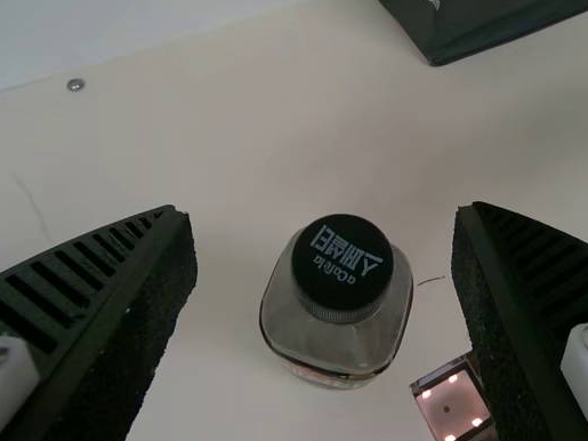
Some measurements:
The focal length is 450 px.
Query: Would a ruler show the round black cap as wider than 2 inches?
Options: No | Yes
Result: No
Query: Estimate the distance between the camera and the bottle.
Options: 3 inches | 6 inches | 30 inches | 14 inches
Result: 6 inches
